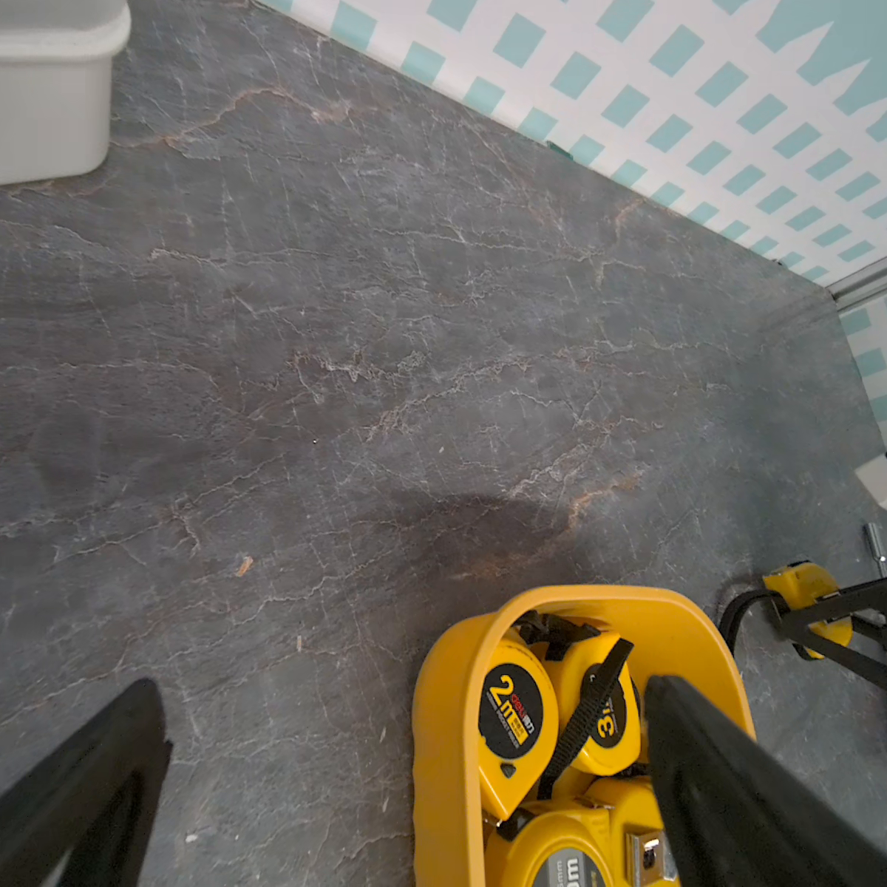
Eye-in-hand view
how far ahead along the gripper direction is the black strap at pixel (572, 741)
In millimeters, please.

About 78 millimeters

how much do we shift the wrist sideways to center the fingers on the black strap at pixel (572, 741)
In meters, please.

Right: 0.078 meters

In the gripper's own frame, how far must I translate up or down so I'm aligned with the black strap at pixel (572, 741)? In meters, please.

Down: 0.131 meters

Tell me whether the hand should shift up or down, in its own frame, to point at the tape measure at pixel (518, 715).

Down

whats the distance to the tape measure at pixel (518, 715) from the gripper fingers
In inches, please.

About 5.9 inches

